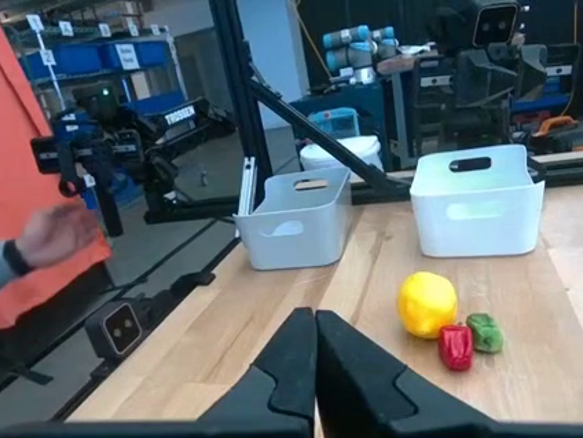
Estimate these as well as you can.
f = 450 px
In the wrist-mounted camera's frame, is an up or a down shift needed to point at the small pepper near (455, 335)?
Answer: Down.
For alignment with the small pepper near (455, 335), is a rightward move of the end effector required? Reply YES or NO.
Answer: YES.
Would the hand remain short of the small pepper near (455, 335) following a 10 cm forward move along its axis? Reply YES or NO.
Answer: YES.
